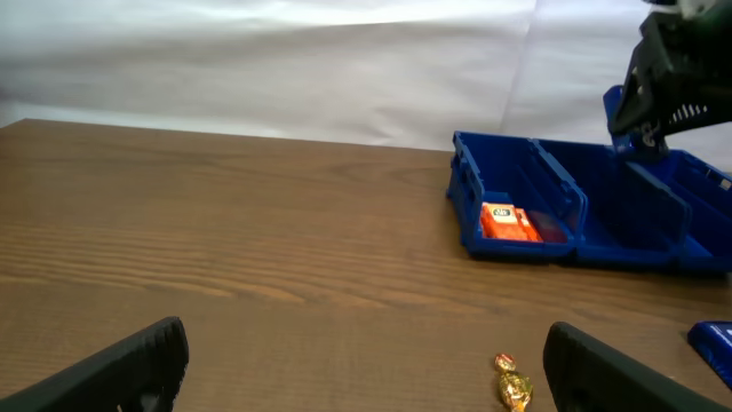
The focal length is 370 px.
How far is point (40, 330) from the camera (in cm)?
28.1
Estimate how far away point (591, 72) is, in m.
0.54
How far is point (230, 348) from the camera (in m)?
0.28
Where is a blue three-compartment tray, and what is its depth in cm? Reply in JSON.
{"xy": [621, 212], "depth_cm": 42.3}
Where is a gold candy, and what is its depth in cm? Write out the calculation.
Pixel: (515, 383)
Edges: (499, 384), (528, 380)
Size in the image = √((528 - 499)² + (384 - 380)²) = 29 px
Physical size ≈ 2.1 cm
Distance from the camera = focal length × physical size / size in the image = 370 × 2.1 / 29 = 26.8 cm
